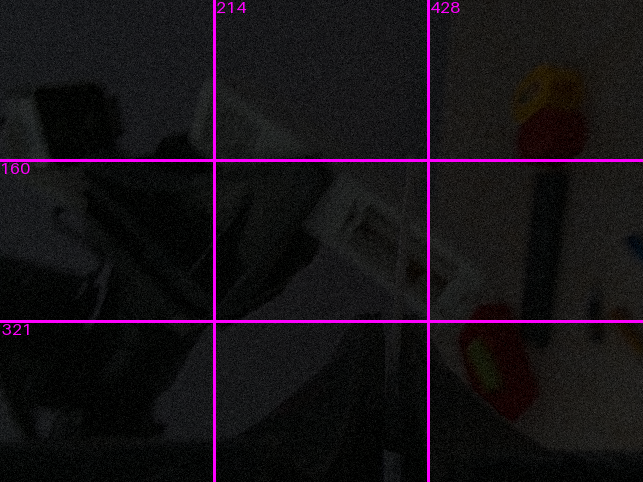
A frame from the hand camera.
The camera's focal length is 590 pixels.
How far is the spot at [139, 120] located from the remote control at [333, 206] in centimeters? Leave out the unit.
55.9
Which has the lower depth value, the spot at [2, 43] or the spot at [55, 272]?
spot at [55, 272]
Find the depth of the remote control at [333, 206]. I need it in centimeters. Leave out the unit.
25.0
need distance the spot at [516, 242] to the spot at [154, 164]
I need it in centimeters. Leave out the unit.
35.6
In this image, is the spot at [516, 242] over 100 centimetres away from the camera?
No.
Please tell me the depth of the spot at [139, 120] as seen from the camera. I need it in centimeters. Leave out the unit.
74.6
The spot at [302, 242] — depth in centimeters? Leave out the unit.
28.9
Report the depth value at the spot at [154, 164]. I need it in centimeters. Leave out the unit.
32.2
